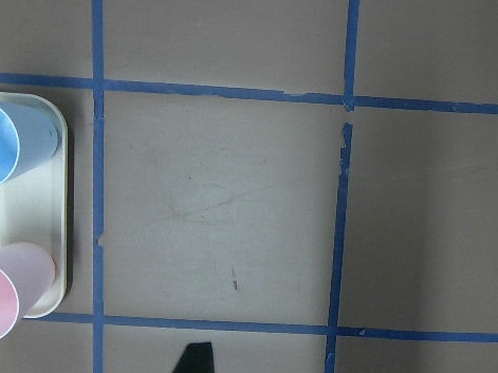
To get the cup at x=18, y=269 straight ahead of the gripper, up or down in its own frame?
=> down
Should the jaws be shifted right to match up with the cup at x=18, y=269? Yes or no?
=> no
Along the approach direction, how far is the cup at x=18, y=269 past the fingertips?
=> approximately 260 millimeters
